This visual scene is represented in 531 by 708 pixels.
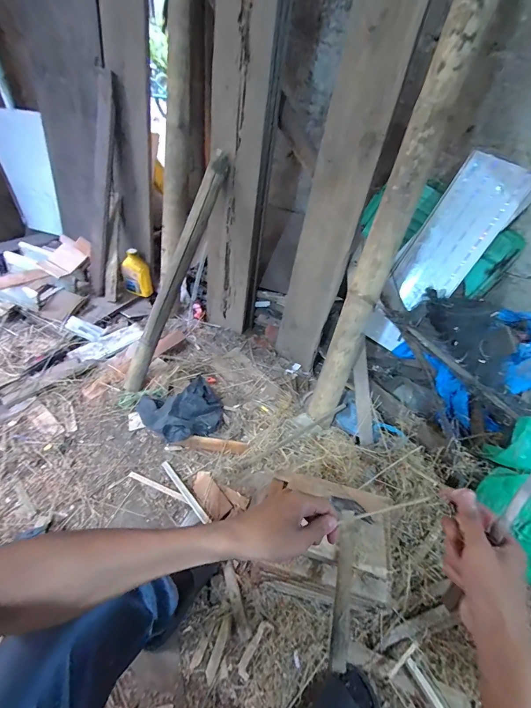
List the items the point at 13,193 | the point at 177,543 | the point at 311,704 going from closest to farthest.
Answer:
the point at 177,543 < the point at 311,704 < the point at 13,193

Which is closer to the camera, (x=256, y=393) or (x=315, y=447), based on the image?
(x=315, y=447)

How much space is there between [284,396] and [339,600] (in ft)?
2.096

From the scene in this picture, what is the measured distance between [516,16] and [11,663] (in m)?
1.570

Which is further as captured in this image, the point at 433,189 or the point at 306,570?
the point at 433,189

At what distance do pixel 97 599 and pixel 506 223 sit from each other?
1.346 meters

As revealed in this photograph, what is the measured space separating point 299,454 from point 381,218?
650mm

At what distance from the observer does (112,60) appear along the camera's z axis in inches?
42.64

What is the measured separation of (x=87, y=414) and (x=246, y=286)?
705mm

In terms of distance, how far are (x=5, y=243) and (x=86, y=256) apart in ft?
1.774

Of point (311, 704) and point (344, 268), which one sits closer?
point (311, 704)

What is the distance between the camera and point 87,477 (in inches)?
33.52

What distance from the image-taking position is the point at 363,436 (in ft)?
3.035

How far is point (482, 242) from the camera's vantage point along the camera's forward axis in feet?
3.405

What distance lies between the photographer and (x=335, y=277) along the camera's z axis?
3.288 ft

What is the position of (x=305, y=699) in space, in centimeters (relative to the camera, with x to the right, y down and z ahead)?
(7.6, 65.3, 59.7)

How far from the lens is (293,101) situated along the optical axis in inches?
47.25

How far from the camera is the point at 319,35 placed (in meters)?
1.067

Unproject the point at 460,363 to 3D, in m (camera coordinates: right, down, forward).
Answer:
(0.561, 0.027, 0.911)

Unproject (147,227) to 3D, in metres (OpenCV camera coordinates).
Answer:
(-0.506, -0.544, 1.357)

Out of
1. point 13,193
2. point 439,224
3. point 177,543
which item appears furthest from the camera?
point 13,193

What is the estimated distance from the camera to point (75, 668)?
29.0 cm

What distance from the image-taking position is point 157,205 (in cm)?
132.6
